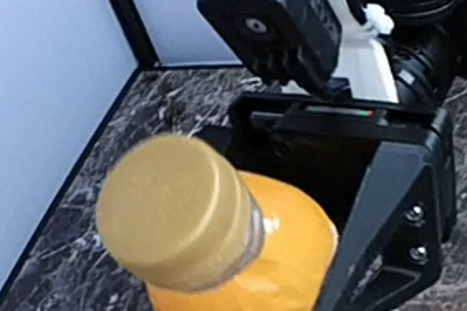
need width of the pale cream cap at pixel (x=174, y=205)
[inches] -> Best guess: 1.7 in.
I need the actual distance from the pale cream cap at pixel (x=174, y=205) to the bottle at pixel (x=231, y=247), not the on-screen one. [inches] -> The distance is about 0.7 in.
